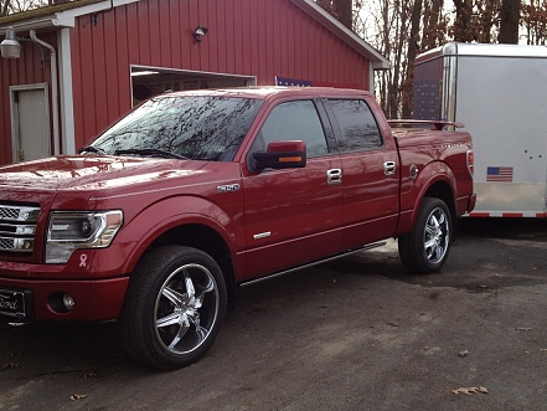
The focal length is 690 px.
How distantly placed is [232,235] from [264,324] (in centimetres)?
107

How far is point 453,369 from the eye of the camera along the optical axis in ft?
15.2

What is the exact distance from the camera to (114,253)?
4305 millimetres

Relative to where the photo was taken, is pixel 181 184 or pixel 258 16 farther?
pixel 258 16

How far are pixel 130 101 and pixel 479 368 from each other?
8671mm

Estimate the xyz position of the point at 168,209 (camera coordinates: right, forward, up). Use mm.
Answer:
(-695, 4615, -24)

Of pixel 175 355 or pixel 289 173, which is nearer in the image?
pixel 175 355

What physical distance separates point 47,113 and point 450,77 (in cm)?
635

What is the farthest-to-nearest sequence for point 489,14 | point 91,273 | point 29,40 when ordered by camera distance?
point 489,14, point 29,40, point 91,273

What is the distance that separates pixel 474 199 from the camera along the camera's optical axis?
8.29 meters

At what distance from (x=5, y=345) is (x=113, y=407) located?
161 cm

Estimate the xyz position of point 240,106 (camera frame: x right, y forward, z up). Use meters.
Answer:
(-0.27, 5.70, 0.82)

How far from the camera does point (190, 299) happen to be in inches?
190

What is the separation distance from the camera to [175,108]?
5.99 metres

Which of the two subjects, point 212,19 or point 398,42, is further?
point 398,42

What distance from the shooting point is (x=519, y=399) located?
4.15 m

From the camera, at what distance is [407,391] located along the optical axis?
428 centimetres

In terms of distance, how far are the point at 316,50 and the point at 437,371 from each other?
39.8ft

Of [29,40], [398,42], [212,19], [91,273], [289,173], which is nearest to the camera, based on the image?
[91,273]

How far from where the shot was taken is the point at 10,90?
38.6ft

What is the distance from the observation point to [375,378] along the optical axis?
4505 mm

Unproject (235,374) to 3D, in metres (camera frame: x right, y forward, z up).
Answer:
(-0.25, 4.66, -1.12)

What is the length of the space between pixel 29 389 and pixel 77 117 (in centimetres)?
716
